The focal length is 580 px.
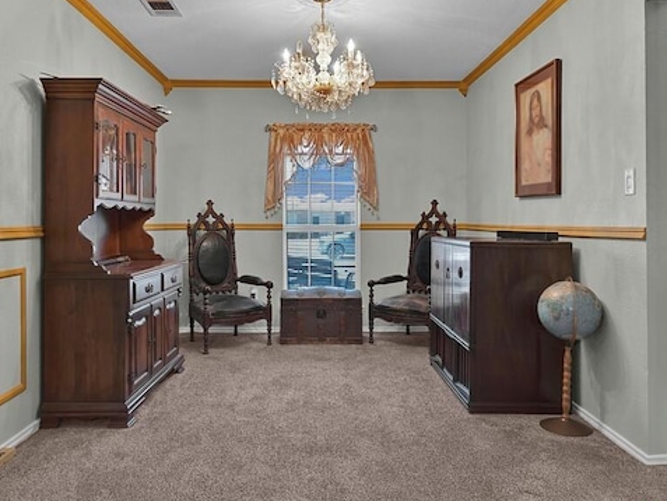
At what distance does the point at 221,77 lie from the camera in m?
6.37

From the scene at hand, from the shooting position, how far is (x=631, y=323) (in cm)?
318

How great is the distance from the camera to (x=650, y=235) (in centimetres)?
304

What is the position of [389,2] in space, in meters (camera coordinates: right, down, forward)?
(0.41, -1.81, 4.28)

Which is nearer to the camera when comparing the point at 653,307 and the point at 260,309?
the point at 653,307

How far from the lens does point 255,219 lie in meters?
6.68

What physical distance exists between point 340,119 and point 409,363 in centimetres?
299

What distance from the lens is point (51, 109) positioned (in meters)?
3.50

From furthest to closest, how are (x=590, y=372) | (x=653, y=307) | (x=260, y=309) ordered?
(x=260, y=309), (x=590, y=372), (x=653, y=307)

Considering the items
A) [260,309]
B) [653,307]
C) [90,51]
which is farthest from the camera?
[260,309]

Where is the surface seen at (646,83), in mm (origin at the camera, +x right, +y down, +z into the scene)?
(1608, -858, 3057)

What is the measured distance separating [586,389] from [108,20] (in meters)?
4.37

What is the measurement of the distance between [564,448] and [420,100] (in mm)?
4565

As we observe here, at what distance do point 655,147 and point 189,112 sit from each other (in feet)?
16.1

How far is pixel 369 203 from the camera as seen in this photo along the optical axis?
22.0 ft

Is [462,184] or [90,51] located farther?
[462,184]

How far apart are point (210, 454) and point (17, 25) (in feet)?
8.54

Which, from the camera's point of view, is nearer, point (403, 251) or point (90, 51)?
point (90, 51)

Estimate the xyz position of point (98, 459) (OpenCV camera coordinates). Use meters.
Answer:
(-1.22, 1.08, 2.94)

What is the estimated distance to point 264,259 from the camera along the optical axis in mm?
6710

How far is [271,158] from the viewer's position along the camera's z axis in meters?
6.62

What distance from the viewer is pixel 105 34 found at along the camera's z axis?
4.61 metres

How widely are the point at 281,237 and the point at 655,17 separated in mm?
4413
